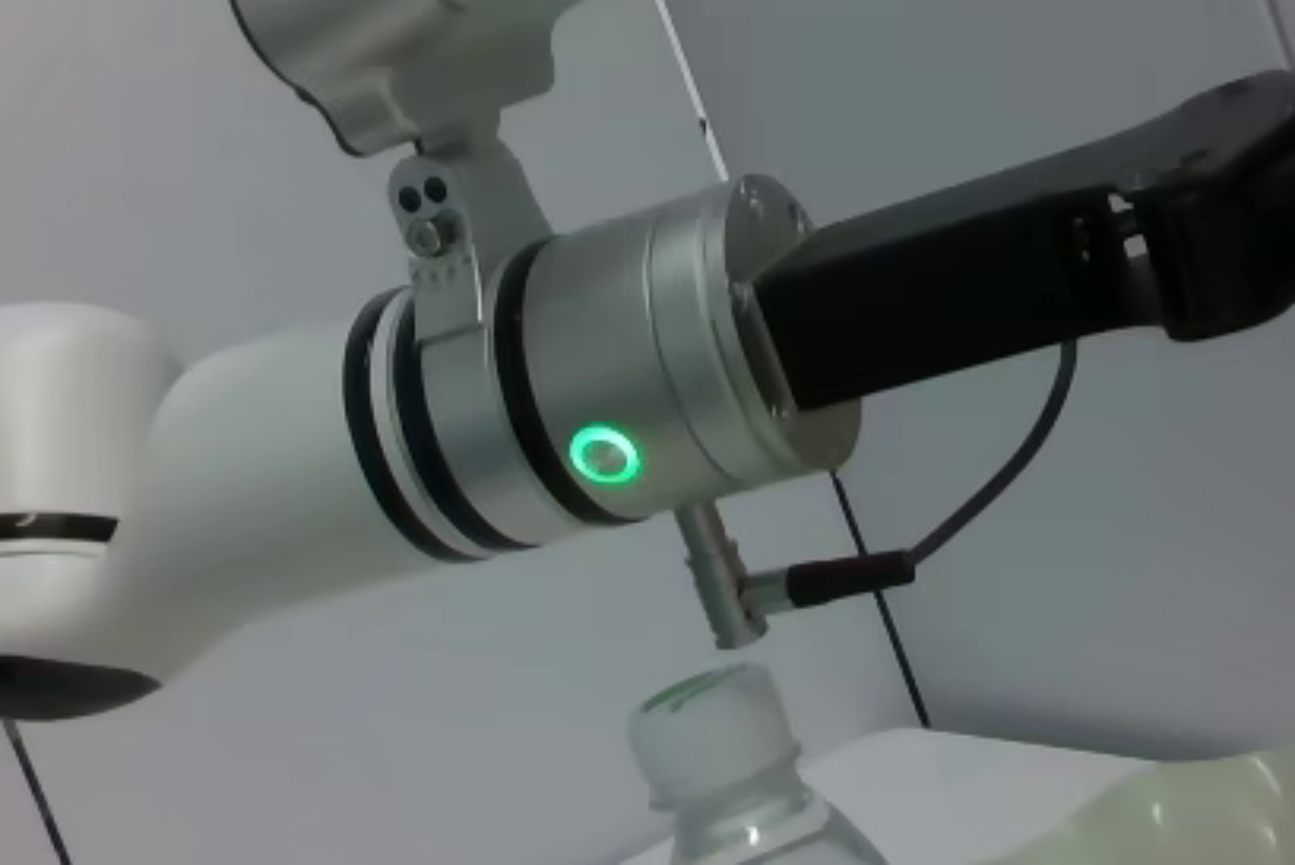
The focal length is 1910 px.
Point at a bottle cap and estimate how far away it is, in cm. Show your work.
Location: (710, 733)
Opposite edges: (636, 760), (782, 706)
Size in pixels = sqrt((782 - 636)^2 + (760 - 706)^2) = 156 px
Real size ≈ 3.1 cm
Depth = focal length * real size / size in pixels = 1910 * 3.1 / 156 = 38.0 cm
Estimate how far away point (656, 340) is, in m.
0.362
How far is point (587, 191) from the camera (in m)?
0.945
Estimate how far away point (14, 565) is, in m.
0.418
